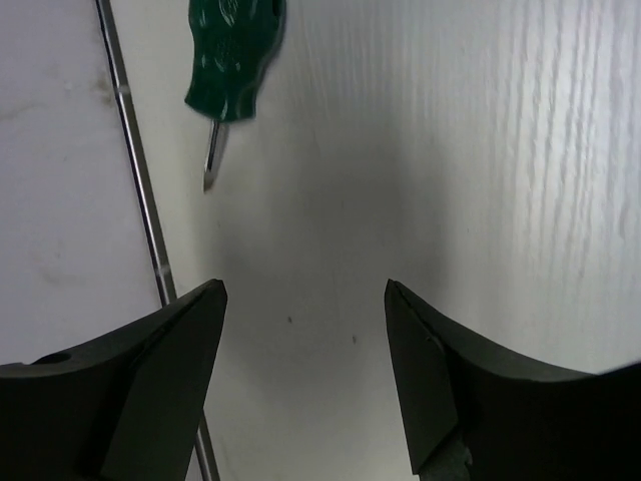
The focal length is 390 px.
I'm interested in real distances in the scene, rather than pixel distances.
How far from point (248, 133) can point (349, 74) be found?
0.052 m

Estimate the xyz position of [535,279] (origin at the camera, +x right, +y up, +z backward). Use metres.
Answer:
(0.088, -0.013, -0.159)

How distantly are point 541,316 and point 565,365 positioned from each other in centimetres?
2.5

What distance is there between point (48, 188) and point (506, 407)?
25.3 cm

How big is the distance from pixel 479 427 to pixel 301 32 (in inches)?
6.08

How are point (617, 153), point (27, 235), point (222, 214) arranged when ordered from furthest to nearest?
point (27, 235)
point (222, 214)
point (617, 153)

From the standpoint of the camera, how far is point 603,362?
0.527 feet

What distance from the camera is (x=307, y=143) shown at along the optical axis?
0.563 feet

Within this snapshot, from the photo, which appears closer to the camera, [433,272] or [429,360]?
[429,360]

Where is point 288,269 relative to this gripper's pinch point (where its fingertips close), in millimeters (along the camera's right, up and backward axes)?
(-9, 6, -44)

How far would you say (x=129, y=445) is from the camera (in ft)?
0.251

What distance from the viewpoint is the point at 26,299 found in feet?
0.838

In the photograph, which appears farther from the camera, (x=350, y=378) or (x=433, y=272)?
(x=350, y=378)

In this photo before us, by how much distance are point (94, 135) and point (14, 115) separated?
0.180 feet

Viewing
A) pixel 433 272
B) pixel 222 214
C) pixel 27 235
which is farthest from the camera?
pixel 27 235

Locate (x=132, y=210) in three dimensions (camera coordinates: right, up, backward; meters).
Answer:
(-0.100, 0.019, -0.208)

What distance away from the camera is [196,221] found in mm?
201

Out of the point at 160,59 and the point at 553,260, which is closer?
the point at 553,260

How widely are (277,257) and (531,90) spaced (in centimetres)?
12.6

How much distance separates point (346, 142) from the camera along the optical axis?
0.167 m

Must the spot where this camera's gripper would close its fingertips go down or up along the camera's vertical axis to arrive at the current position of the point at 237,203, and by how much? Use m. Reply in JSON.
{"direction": "up", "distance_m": 0.037}

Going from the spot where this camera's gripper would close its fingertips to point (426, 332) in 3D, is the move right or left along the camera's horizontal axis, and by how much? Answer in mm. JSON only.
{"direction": "right", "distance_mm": 32}

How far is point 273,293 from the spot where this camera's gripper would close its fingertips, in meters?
0.054

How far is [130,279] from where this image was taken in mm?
222

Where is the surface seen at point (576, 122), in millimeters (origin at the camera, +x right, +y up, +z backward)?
(92, 44, -139)

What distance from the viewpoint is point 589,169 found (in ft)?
0.467

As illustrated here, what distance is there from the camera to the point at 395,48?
0.150 metres
